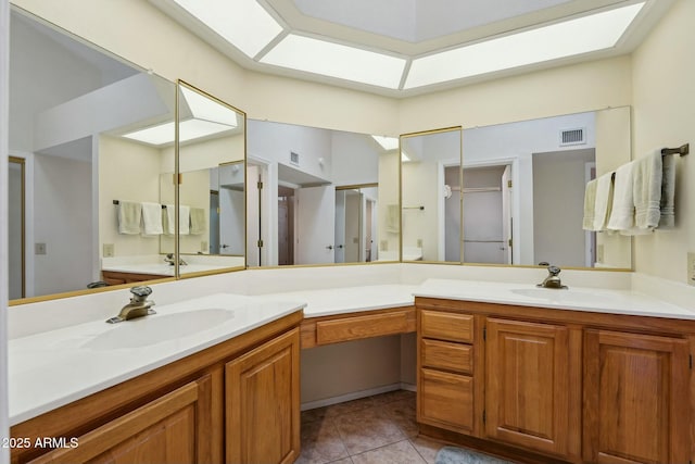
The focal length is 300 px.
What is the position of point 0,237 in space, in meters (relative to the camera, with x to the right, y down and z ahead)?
(-0.49, 0.01, 0.43)

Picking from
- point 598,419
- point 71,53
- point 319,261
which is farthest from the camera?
point 319,261

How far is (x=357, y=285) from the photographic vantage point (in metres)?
2.28

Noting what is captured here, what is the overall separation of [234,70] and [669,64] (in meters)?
2.36

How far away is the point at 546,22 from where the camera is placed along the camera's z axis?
1.65m

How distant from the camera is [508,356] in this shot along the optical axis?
1.61 meters

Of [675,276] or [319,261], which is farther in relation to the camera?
[319,261]

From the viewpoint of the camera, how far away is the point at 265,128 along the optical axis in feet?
6.73

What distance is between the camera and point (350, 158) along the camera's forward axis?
2297 mm

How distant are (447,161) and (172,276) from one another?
1.96 metres

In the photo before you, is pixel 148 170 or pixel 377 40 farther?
pixel 377 40

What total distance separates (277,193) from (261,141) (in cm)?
36

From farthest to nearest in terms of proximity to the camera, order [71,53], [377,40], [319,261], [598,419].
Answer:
[319,261] > [377,40] > [598,419] > [71,53]

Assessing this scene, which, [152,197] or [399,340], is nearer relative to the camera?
[152,197]

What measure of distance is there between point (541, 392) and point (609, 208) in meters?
1.12

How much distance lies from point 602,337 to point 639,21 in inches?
64.7

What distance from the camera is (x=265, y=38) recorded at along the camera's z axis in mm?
1761

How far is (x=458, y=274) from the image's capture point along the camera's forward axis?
224cm

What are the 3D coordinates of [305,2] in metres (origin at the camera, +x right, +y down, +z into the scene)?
(-0.22, -1.19, 1.58)

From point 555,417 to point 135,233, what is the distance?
2.22 m

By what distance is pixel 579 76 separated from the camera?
1.95 m

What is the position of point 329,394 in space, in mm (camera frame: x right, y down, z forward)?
(-132, 1197, 2240)

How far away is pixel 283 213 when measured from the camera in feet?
6.84
